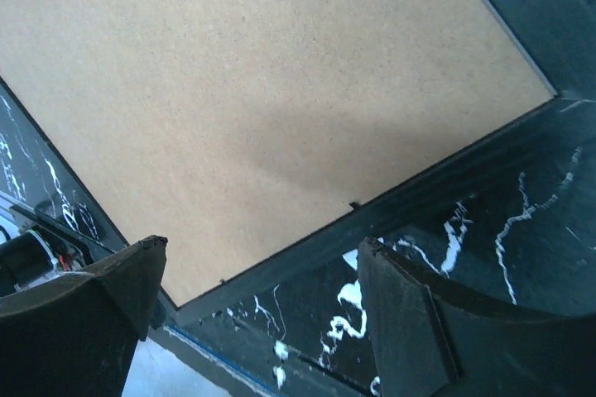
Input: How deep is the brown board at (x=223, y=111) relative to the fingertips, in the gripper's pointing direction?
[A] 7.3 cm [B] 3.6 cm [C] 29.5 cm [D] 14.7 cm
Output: [A] 7.3 cm
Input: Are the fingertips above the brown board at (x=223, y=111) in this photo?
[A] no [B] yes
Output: [A] no
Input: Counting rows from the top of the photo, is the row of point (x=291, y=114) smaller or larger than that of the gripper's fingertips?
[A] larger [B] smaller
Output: [B] smaller
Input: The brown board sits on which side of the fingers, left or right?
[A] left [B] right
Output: [A] left
